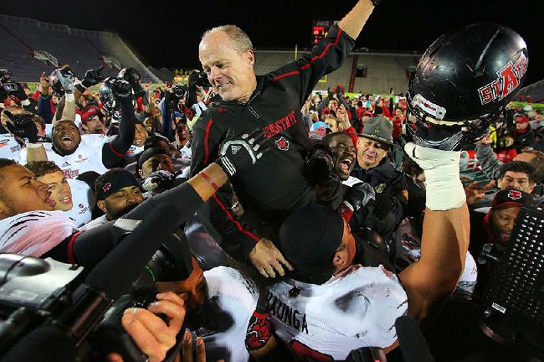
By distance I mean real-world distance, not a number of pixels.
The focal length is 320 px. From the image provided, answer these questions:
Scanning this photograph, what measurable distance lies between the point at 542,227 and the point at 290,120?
156 cm

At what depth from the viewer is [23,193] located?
74.7 inches

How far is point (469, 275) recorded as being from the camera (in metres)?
2.29

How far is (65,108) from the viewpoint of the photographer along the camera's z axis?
4.74 meters

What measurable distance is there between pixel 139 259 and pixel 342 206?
221 centimetres

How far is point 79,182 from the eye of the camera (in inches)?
141

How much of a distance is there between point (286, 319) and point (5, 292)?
141cm

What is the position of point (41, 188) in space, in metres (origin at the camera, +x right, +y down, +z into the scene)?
(-1.44, 0.04, 1.99)

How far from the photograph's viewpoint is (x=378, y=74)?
3168cm

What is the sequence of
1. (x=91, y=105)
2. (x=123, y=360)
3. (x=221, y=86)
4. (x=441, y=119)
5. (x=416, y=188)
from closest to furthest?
(x=123, y=360), (x=441, y=119), (x=221, y=86), (x=416, y=188), (x=91, y=105)

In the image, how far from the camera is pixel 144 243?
60 centimetres

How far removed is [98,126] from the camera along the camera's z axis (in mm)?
5719

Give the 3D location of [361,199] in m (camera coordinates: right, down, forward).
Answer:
(0.77, 0.15, 2.73)

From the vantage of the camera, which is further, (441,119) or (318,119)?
(318,119)

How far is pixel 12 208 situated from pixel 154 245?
5.83ft

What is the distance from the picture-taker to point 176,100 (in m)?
7.50

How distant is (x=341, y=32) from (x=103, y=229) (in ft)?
7.94

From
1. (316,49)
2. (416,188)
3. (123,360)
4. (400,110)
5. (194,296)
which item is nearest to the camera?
(123,360)

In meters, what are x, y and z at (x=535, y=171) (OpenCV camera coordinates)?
(2.70, -0.10, 3.28)

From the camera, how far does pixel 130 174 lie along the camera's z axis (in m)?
3.10

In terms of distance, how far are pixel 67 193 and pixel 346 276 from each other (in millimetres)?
2633

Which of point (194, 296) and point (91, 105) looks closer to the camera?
point (194, 296)

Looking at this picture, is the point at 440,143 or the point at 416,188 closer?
the point at 440,143
